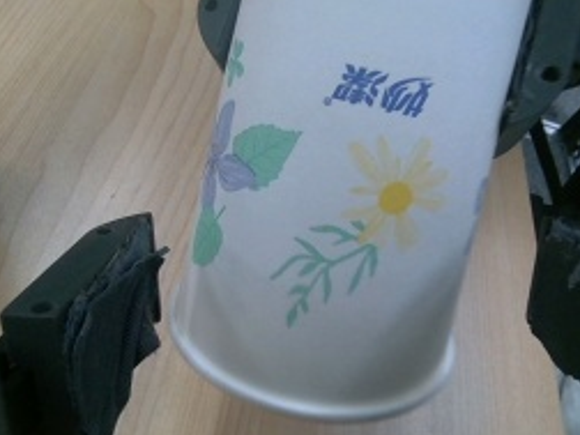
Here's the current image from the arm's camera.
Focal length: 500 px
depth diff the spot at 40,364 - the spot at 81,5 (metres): -0.22
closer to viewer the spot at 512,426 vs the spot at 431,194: spot at 431,194
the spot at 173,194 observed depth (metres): 0.24
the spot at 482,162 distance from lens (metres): 0.09
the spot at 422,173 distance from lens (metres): 0.09
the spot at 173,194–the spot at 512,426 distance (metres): 0.18
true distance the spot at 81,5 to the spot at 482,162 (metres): 0.27
